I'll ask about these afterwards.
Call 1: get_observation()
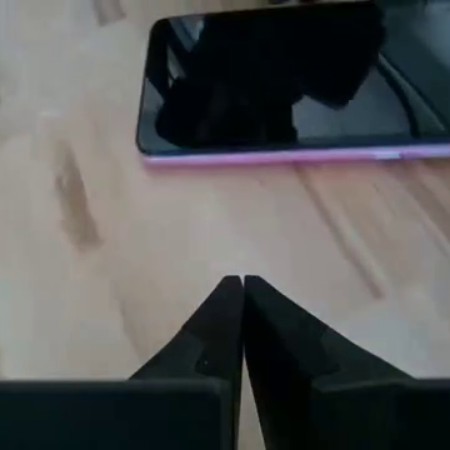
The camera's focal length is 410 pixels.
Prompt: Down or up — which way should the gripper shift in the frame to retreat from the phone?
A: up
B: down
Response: B

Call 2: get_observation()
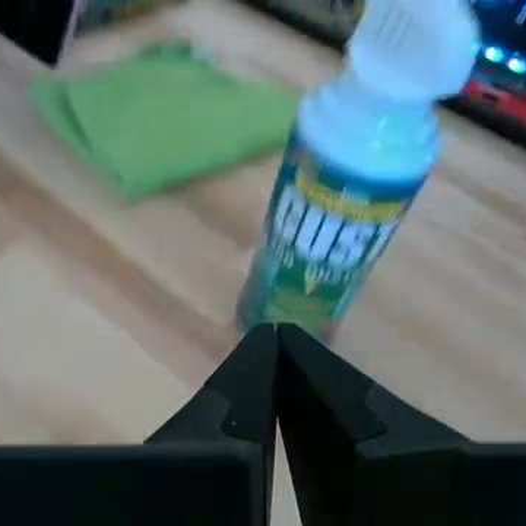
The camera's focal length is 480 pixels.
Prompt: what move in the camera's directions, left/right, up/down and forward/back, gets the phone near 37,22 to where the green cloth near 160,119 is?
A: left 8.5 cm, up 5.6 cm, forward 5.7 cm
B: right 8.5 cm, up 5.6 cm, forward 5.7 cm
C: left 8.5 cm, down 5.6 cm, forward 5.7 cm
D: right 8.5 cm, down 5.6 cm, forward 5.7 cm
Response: D

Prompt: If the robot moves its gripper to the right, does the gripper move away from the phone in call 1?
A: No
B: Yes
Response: A

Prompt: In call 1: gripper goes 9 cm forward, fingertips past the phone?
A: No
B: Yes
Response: B

